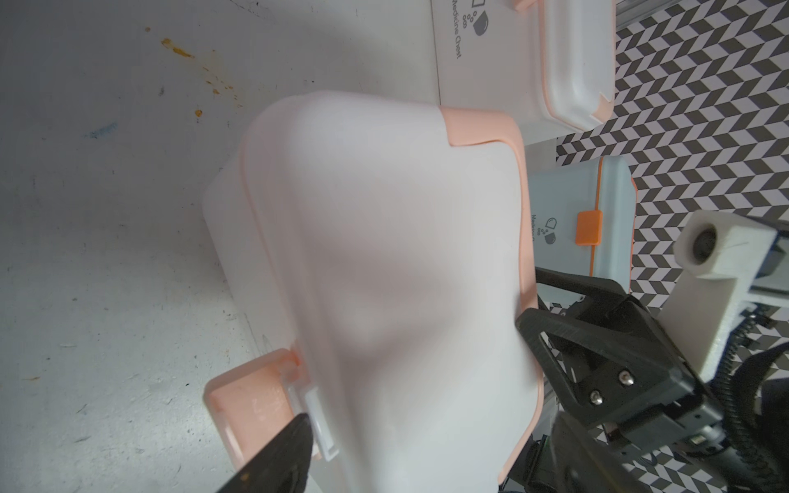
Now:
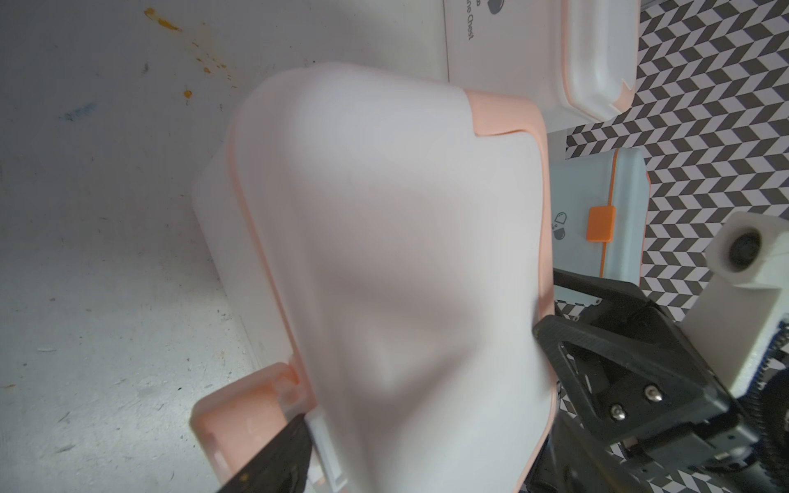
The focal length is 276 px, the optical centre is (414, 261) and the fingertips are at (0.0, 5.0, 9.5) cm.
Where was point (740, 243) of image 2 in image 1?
[701, 238]
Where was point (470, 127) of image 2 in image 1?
[445, 139]
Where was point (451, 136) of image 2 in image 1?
[430, 147]
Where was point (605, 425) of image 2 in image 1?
[585, 409]
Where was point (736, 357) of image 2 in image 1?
[703, 343]
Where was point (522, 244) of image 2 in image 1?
[502, 242]
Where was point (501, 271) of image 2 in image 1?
[482, 266]
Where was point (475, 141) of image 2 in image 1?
[451, 151]
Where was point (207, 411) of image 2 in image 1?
[217, 385]
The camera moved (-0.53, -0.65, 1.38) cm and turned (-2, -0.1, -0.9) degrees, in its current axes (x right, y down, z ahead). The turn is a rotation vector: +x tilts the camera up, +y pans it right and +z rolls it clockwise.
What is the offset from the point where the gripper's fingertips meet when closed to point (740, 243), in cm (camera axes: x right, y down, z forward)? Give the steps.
Match in image 1: (701, 238)
Lens distortion: small
With the camera's turn undone = (701, 238) rotated by (2, 0.1, 0.9) degrees = (703, 233)
Shift in x = 703 − 740 = -37 px
Pixels from centre = 703 − 414 = 289 px
Depth = (focal length × move right − pixels from centre × move ahead) ÷ shift = (276 × (-0.53) − 289 × 1.38) ÷ (-37) = (-146.28 − 398.82) ÷ (-37) = -545.1 ÷ (-37) = 14.7 cm
Right of the camera = (x − centre x) × depth ÷ focal length = (740 − 414) × 14.7 ÷ 276 = 17.4 cm
Down from the camera = (y − centre y) × depth ÷ focal length = (243 − 261) × 14.7 ÷ 276 = -1.0 cm
Offset = (right, down, depth) − fingertips = (17.4, -1.0, 14.7) − (0.0, 5.0, 9.5) = (17.4, -6.0, 5.2) cm
If I closed now, would that point be between the fingertips? no
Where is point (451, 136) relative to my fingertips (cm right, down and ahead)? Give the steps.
Match in image 1: (430, 147)
Lens distortion: small
With the camera's turn undone = (430, 147) rotated by (2, 0.1, 0.9) degrees = (433, 136)
Shift in x = 433 − 451 = -18 px
Pixels from centre = 433 − 414 = 19 px
Depth = (focal length × move right − pixels from centre × move ahead) ÷ shift = (276 × (-0.53) − 19 × 1.38) ÷ (-18) = (-146.28 − 26.22) ÷ (-18) = -172.5 ÷ (-18) = 9.6 cm
Right of the camera ≈ 1.3 cm
Down from the camera ≈ -4.1 cm
Offset = (right, down, depth) − fingertips = (1.3, -4.1, 9.6) − (0.0, 5.0, 9.5) = (1.3, -9.1, 0.1) cm
If I closed now, would that point be between the fingertips? no
